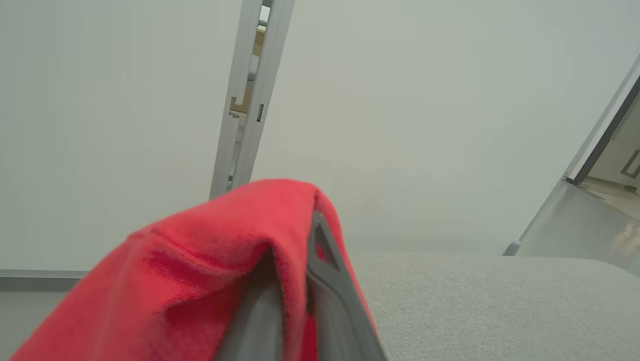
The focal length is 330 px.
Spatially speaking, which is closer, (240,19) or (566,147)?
(240,19)

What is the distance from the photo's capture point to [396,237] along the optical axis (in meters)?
0.964

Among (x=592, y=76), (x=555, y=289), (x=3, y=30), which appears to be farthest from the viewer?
(x=592, y=76)

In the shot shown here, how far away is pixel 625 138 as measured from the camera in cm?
362.7

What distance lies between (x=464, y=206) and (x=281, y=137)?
23.86 inches

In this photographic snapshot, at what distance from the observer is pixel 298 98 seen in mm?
666

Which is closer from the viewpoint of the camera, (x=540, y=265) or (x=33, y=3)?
(x=33, y=3)

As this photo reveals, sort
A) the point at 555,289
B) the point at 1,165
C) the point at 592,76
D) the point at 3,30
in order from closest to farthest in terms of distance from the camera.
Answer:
the point at 3,30 < the point at 1,165 < the point at 555,289 < the point at 592,76

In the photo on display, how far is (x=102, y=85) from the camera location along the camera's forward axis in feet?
1.729

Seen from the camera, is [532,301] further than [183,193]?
No

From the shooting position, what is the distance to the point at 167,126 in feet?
1.963

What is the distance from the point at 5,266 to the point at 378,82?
860 millimetres

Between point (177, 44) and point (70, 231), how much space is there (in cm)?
43.1

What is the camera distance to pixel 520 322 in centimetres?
48.3

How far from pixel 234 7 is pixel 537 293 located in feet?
2.318

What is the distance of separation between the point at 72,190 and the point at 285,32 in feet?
1.632

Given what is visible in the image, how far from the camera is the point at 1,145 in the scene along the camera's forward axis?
50.5cm

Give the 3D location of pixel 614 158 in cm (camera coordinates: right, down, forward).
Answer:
(313.3, -23.2, 372.8)

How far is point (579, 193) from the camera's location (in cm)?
355.5

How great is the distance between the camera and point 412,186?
887 mm

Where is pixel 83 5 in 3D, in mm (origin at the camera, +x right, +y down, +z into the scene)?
(-358, -266, 469)

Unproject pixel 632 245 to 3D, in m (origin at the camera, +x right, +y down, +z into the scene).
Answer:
(2.316, 0.480, 2.569)

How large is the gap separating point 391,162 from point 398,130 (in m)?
0.080
